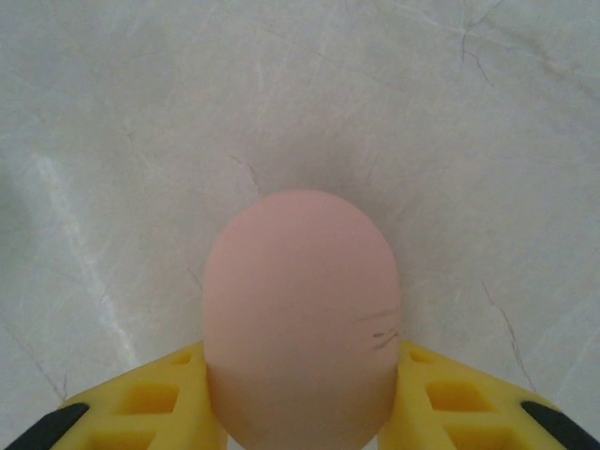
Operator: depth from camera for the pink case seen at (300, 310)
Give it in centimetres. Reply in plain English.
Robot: The distance from the camera to the pink case seen at (300, 310) is 7.3 cm.
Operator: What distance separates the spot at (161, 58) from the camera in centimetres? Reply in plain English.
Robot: Relative to the camera, the spot at (161, 58) sits at a depth of 9.3 cm.
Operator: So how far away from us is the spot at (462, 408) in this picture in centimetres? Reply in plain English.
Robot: The distance between the lens and the spot at (462, 408) is 6.6 cm.
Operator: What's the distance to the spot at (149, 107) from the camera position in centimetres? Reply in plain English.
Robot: The spot at (149, 107) lies at roughly 9.5 cm from the camera.
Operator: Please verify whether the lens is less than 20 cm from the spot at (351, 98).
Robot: yes
